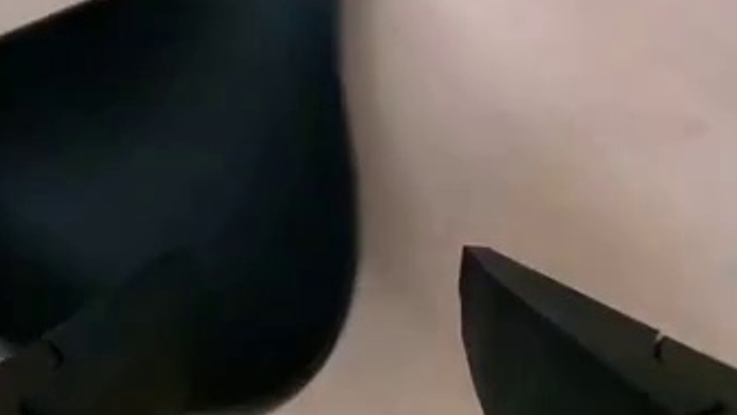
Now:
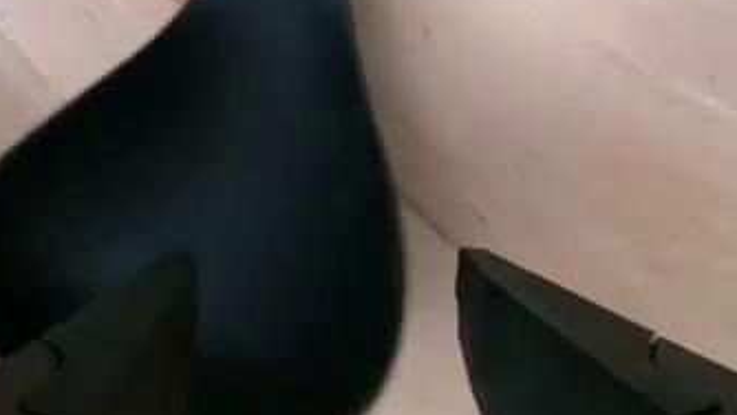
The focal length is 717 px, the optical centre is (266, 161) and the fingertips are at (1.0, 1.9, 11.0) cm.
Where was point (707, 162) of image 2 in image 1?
[615, 212]
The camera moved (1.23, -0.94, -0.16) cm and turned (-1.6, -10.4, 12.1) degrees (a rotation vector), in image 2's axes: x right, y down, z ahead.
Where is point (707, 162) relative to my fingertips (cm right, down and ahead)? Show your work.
Same point in image 1: (615, 212)
Lens distortion: small
Corrected for the turn = (615, 212) rotated by (1.6, 10.4, -12.1) degrees = (794, 99)
Parallax in x = 794 - 707 = 87 px
Pixels from centre = 794 - 266 = 528 px
Depth = (focal length * move right - pixels from centre * move ahead) / parallax = (717 * 1.23 - 528 * (-0.16)) / 87 = (881.91 - (-84.48)) / 87 = 966.39 / 87 = 11.1 cm
Right of the camera = (x - centre x) * depth / focal length = (707 - 266) * 11.1 / 717 = 6.8 cm
Down from the camera = (y - centre y) * depth / focal length = (162 - 161) * 11.1 / 717 = 0.0 cm
Offset = (right, down, depth) - fingertips = (6.8, 0.0, 11.1) - (1.0, 1.9, 11.0) = (5.8, -1.9, 0.1) cm
Between the fingers? no
